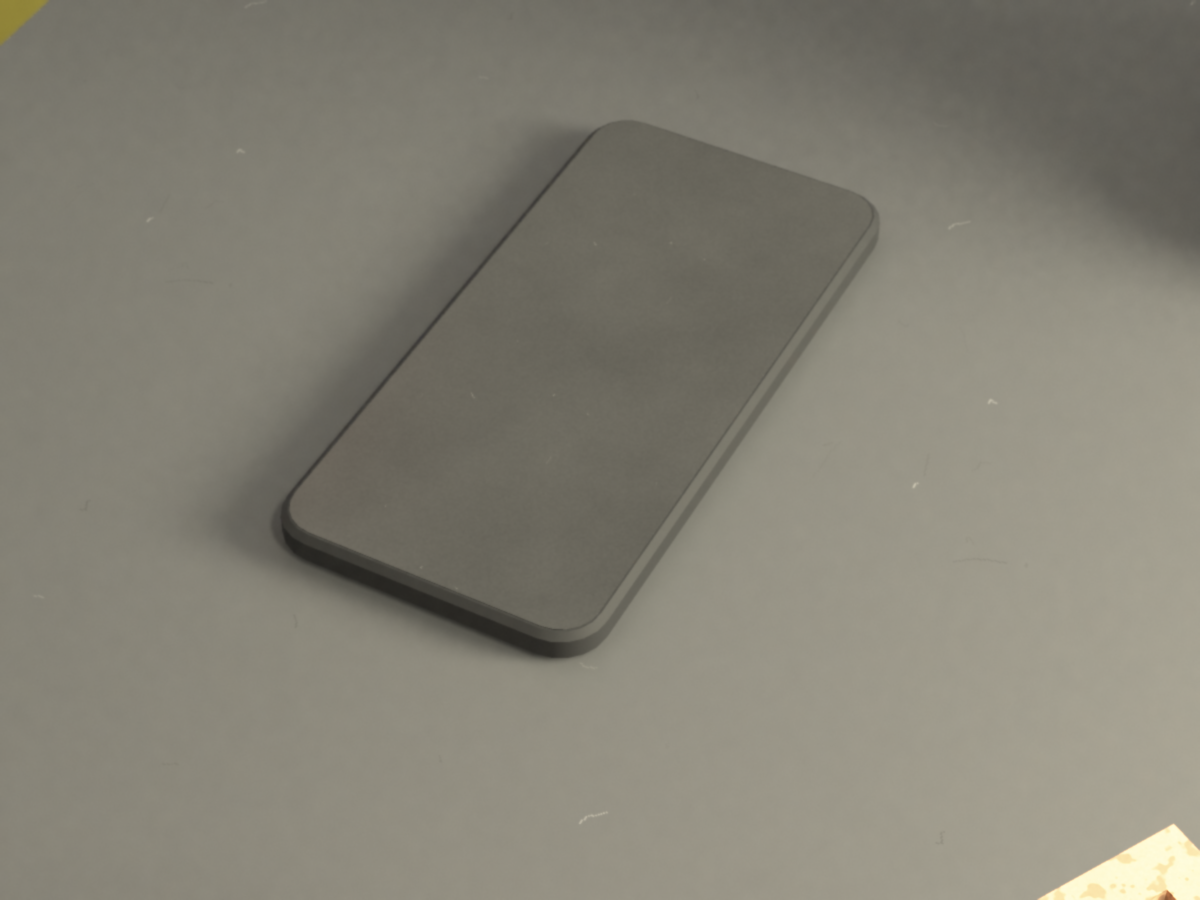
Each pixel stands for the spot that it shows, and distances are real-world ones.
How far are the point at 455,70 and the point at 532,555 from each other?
0.177 m

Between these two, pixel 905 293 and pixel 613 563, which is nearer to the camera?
pixel 613 563

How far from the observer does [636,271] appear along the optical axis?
24.70 inches

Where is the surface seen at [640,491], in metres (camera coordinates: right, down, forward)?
(0.009, 0.009, 0.578)

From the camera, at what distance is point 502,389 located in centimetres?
60.0

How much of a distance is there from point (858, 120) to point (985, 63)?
42 millimetres

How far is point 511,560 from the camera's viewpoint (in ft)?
1.850

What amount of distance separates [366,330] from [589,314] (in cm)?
5.2

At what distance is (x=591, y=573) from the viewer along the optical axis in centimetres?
56.1

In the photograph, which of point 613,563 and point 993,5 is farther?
point 993,5

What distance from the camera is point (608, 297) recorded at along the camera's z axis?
0.621 metres

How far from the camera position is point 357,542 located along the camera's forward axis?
1.861 feet

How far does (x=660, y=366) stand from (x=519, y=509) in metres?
0.054

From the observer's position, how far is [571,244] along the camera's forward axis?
634 millimetres

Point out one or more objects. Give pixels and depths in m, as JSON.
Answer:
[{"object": "phone", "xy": [583, 388], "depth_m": 0.600}]

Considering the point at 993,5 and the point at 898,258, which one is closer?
the point at 898,258

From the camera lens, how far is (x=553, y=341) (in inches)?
24.04

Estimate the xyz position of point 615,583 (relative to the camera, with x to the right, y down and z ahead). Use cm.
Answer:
(0.3, 2.8, 56.0)
